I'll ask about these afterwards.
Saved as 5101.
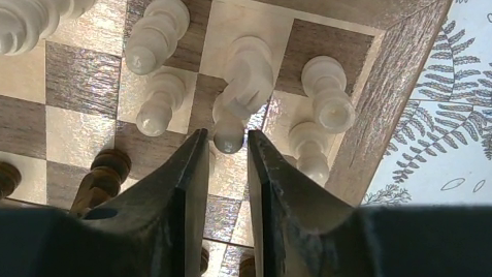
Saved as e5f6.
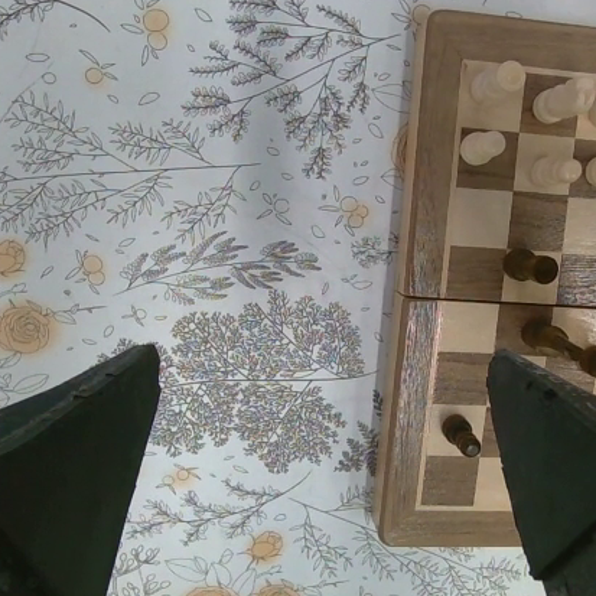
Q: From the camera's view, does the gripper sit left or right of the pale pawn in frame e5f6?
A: left
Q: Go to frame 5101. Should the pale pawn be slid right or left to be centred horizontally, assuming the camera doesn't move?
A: right
